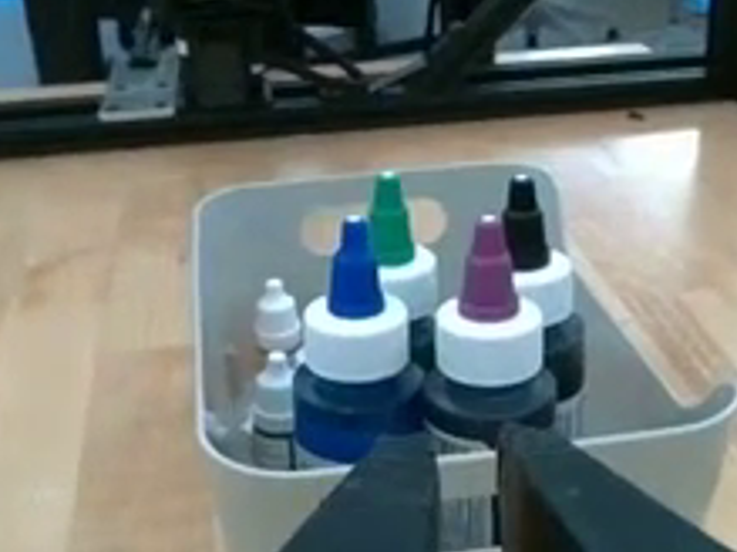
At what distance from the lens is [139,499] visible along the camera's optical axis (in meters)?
0.381

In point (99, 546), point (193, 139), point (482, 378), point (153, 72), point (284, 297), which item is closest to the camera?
point (482, 378)

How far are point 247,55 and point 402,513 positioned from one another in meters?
0.681

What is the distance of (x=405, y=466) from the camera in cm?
9.6

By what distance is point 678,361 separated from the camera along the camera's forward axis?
1.482 ft

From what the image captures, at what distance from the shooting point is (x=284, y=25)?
0.738m

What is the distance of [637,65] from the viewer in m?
0.808

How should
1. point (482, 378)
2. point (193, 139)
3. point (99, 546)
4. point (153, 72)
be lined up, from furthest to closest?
point (153, 72) → point (193, 139) → point (99, 546) → point (482, 378)

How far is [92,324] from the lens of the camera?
19.77 inches

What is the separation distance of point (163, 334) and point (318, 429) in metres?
0.233

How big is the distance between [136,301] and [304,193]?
147 mm

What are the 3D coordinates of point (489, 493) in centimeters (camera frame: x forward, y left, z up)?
(25.4, -2.8, -5.0)

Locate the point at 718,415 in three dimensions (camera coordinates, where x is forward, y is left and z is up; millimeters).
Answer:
(265, -85, -34)

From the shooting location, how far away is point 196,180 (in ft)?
2.208

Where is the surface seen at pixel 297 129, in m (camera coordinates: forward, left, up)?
(0.750, 0.049, 0.101)

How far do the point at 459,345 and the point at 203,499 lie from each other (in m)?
0.153

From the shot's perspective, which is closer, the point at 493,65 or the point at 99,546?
the point at 99,546

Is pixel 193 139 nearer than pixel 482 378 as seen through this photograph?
No

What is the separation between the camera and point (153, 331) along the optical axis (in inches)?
19.41

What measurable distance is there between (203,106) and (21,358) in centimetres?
31.6

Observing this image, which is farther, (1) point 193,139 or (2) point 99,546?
(1) point 193,139

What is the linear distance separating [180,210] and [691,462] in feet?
1.357

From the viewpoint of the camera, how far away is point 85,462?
401 millimetres
